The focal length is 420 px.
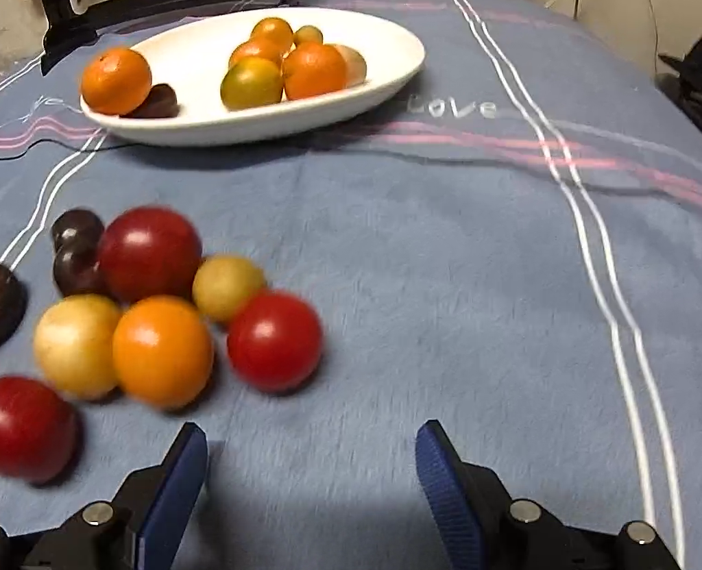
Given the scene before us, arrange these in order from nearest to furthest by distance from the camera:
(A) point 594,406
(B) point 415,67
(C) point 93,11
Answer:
(A) point 594,406 < (B) point 415,67 < (C) point 93,11

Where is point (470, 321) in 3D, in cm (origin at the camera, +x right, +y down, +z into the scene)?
(4.6, 1.3, 15.6)

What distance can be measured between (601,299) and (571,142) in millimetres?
128

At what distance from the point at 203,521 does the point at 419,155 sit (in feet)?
0.663

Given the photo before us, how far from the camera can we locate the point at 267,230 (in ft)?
0.614

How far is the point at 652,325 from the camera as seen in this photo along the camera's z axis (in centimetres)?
15.5

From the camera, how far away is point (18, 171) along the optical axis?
23.8cm

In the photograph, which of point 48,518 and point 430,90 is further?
point 430,90

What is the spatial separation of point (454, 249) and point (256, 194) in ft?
0.326

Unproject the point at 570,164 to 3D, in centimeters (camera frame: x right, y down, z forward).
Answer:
(13.3, -7.4, 22.2)

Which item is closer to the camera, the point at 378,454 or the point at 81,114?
the point at 378,454

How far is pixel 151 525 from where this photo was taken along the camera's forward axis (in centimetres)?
6.6

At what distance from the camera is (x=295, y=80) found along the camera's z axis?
22.7cm

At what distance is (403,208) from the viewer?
0.643 feet

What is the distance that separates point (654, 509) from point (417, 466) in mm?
91

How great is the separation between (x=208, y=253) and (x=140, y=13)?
50.9cm

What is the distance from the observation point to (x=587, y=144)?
23.8cm

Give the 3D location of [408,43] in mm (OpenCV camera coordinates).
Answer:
(47, -186, 285)

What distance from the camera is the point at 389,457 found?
12.2 cm

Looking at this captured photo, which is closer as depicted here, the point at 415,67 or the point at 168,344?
the point at 168,344

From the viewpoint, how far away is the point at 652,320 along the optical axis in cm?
15.7

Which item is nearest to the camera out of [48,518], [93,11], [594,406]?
[48,518]

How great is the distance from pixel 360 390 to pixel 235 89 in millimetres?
189
